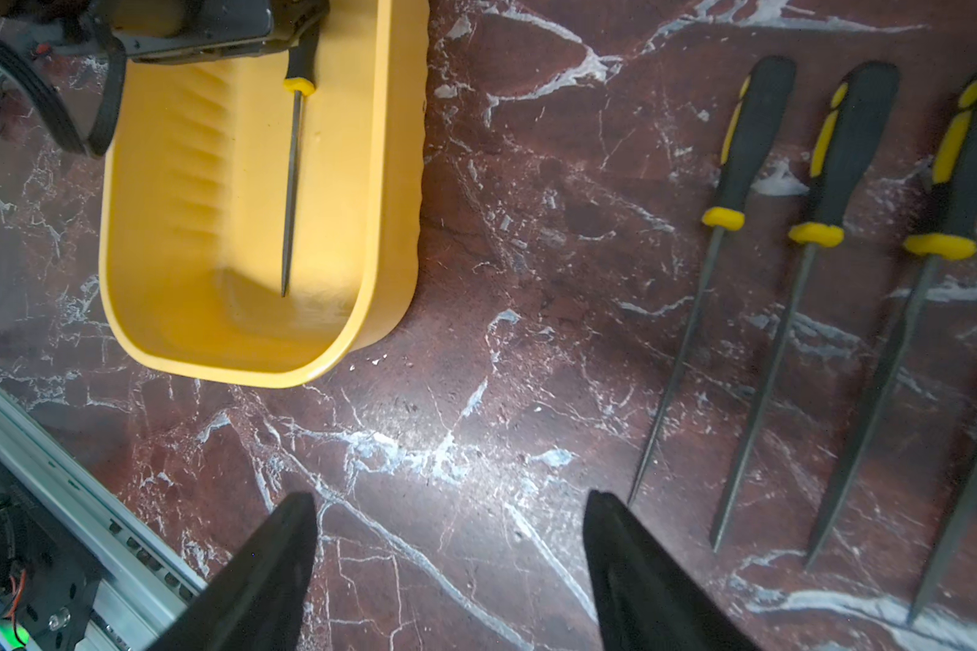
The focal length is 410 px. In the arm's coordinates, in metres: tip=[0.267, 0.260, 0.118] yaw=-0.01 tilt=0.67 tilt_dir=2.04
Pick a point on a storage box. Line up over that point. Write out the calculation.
Storage box: pixel (400, 125)
Where the gripper would land: (527, 420)
Offset right in the image: about -0.042 m
Offset up in the image: about 0.119 m
Image right, in the arm's axes = (cos(yaw), sin(yaw)) = (cos(-0.01), sin(-0.01)) = (1.000, -0.010)
Image up, in the arm's axes = (-sin(yaw), cos(yaw)) = (0.010, 1.000)
Move = offset right * image right + offset up * image up = -0.042 * (1.000, -0.010) + 0.119 * (0.010, 1.000) = (-0.041, 0.119) m
New position = tip + move = (0.267, 0.260) + (-0.041, 0.119) = (0.226, 0.379) m
Length of the move = sqrt((-0.041)^2 + 0.119^2) = 0.126 m
Already lined up (within 0.02 m)? 0.126 >= 0.02, so no
